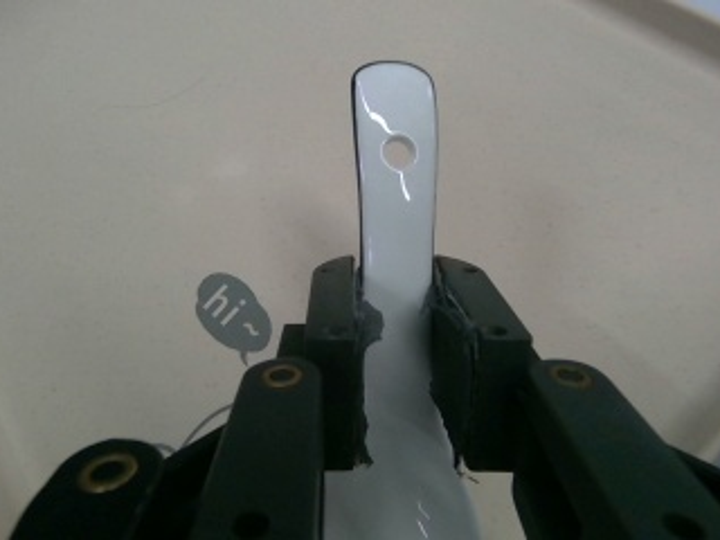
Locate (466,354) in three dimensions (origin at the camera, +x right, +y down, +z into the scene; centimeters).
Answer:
(1.7, 1.3, 7.7)

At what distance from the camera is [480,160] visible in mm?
165

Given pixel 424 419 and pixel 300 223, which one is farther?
pixel 300 223

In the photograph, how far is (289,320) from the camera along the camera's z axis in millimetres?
151

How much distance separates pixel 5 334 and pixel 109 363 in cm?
4.3

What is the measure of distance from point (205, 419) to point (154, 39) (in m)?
0.172

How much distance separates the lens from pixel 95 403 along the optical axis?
148 mm

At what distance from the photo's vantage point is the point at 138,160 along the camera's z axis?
0.614ft

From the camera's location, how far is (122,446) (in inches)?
2.36

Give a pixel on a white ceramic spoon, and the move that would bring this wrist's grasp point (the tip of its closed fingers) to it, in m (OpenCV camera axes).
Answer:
[394, 192], offset (-0.001, -0.021, -0.023)

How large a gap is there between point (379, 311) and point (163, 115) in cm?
14.9

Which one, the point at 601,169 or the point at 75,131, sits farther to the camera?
the point at 75,131

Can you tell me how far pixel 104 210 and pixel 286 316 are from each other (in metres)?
0.085

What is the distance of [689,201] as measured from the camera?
14.9 cm

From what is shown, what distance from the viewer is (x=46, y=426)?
0.482 ft

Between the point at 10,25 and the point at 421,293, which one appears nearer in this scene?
the point at 421,293

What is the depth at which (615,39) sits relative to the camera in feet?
0.584

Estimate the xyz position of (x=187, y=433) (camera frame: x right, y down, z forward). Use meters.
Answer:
(-0.050, 0.047, 0.140)
